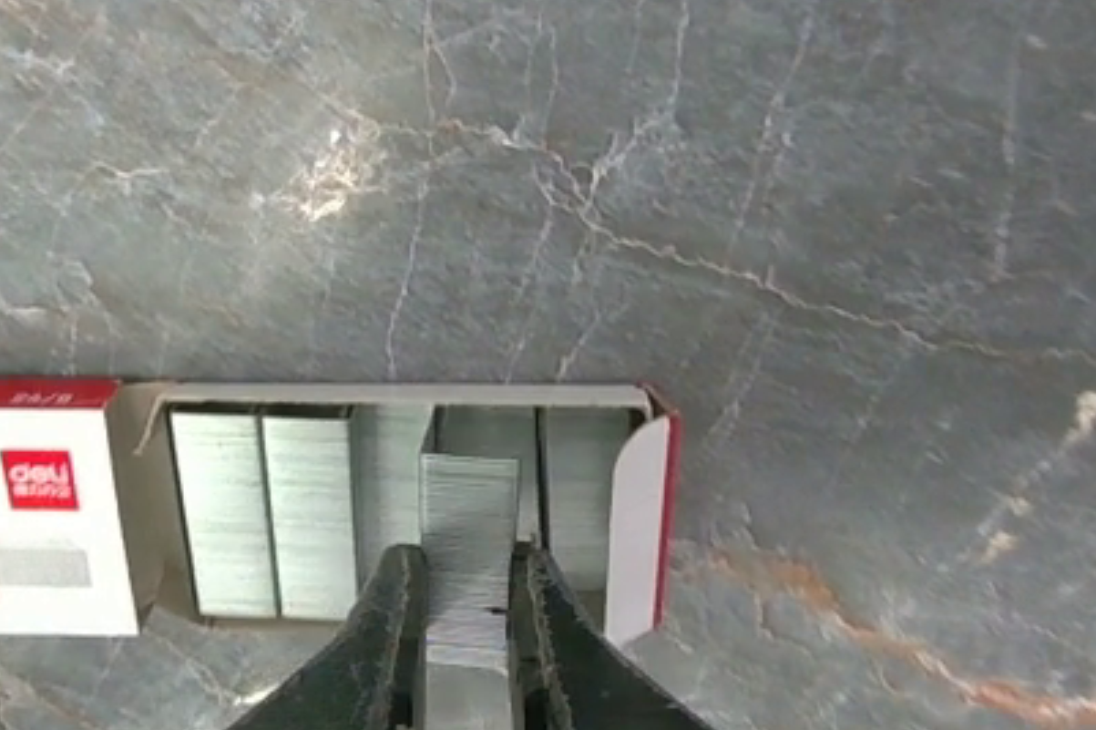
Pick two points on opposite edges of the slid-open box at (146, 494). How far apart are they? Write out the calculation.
Real span ≈ 3.4 cm
Edges: (145, 611), (147, 384)
Span in the image = √((147 - 145)² + (611 - 384)²) = 227 px
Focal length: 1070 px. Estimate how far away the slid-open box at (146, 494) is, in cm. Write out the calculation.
Distance = focal length · real span / span in the image = 1070 · 3.4 / 227 = 16.0 cm
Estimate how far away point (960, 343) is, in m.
0.147
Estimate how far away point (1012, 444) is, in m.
0.154
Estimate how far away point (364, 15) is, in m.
0.128
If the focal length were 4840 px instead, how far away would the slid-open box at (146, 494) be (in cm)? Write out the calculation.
Distance = focal length · real span / span in the image = 4840 · 3.4 / 227 = 72.5 cm
